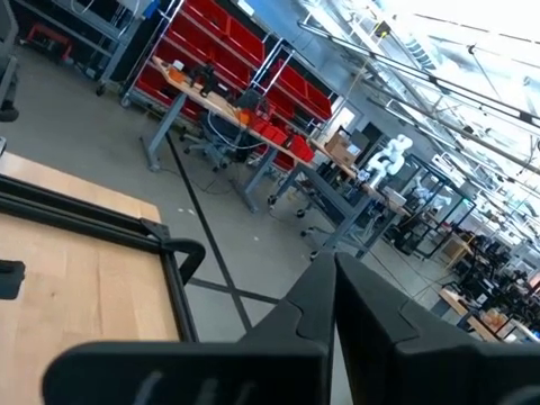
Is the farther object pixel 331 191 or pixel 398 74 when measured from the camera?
pixel 398 74

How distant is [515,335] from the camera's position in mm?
2112

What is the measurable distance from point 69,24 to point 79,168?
2.100 m

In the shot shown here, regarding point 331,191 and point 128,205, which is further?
point 331,191

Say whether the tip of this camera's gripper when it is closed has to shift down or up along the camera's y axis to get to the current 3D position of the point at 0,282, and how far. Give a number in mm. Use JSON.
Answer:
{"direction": "down", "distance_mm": 42}

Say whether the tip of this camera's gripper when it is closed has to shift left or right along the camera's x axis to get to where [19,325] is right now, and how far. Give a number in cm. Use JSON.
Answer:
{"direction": "left", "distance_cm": 29.7}

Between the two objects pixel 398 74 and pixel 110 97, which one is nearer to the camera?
pixel 110 97

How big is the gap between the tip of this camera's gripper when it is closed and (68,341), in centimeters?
44.2

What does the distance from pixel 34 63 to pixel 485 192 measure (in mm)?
5128

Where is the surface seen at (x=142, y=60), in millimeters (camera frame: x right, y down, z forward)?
(-1296, -1454, 3814)

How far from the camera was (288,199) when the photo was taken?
15.062 feet

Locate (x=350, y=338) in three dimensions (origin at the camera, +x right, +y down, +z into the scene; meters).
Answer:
(0.019, 0.031, 0.083)

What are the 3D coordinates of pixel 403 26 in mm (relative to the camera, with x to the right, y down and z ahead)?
(1731, -2283, 4606)

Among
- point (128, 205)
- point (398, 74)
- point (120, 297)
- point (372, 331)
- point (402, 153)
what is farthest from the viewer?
point (398, 74)

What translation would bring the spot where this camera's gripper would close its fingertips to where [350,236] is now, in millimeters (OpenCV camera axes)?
(856, 352, 3784)

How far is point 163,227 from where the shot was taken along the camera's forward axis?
73.6 centimetres

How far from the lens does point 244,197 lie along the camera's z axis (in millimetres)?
3810

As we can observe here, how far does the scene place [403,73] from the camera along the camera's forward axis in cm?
480.3

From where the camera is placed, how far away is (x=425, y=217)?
457.7 cm

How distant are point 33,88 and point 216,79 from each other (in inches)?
58.72

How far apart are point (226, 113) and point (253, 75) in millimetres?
1224

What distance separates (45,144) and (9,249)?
2361mm

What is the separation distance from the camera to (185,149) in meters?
4.106

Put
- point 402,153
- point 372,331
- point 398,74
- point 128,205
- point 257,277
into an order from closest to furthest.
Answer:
point 372,331
point 128,205
point 257,277
point 402,153
point 398,74

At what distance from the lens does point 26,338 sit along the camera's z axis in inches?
16.35

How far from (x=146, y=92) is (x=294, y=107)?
1639mm

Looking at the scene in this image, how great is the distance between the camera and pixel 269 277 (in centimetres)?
279.7
